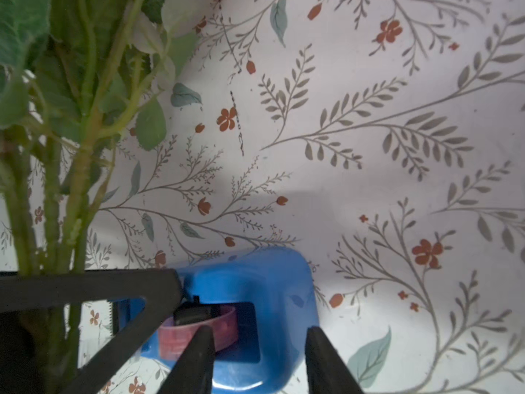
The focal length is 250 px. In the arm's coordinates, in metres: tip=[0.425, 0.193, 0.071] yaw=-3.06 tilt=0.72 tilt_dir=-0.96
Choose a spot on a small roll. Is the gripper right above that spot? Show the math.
Small roll: pixel (224, 332)
Where the gripper would land: (266, 336)
Error right in the picture ≈ -0.021 m
Error up in the picture ≈ -0.002 m
Picture right, in the arm's axes = (cos(yaw), sin(yaw)) = (cos(-3.06), sin(-3.06)) = (-0.997, -0.082)
Picture up, in the arm's axes = (-sin(yaw), cos(yaw)) = (0.082, -0.997)
Move = error right × picture right + error up × picture up = -0.021 × (-0.997, -0.082) + (-0.002) × (0.082, -0.997) = (0.021, 0.004) m
Goal = tip + move = (0.425, 0.193) + (0.021, 0.004) = (0.446, 0.197) m
Distance to move = √(0.021² + 0.004²) = 0.021 m
Lined up (within 0.02 m)? 0.021 ≥ 0.02, so no
